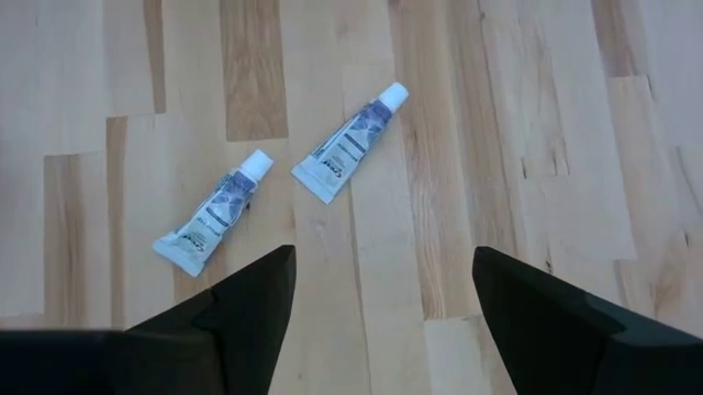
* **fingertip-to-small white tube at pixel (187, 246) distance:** 184mm.
